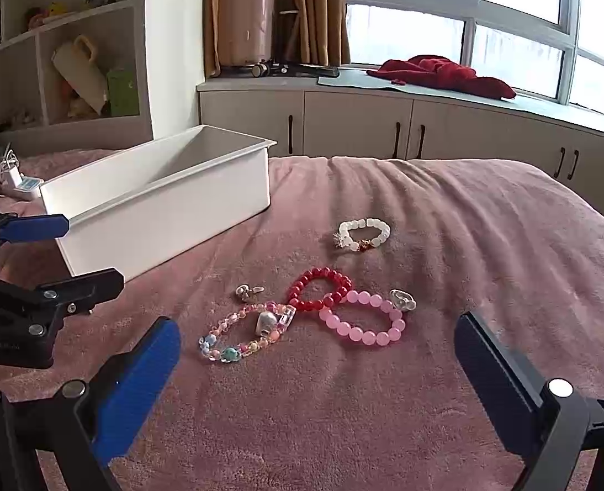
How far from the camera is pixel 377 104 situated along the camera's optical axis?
99.6cm

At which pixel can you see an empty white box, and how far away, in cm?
(164,205), 34.8 cm

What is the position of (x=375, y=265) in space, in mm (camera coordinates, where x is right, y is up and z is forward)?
(79, -22, 359)

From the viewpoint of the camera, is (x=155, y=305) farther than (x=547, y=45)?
No

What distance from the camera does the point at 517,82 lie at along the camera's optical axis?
1.431 meters

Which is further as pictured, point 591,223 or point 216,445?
point 591,223

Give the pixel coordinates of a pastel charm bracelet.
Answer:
[248, 331]

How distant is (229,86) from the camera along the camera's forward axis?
1.006m

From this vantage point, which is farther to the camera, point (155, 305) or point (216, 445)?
point (155, 305)

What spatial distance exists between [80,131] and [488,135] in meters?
1.288

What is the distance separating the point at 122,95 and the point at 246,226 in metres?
0.571

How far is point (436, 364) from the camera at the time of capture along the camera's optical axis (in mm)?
248

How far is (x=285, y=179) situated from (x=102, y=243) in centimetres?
31.1

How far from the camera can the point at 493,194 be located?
460mm

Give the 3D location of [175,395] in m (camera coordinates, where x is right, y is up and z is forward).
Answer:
(-0.097, -0.116, 0.229)

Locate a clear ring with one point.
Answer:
(403, 299)

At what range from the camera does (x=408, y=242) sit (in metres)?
0.383

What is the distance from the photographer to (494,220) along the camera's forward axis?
404 mm

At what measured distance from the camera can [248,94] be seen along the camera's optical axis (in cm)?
100.7

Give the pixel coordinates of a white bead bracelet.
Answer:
[364, 233]

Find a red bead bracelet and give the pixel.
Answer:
[320, 288]

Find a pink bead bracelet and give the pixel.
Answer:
[366,318]

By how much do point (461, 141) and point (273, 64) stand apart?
0.787 metres
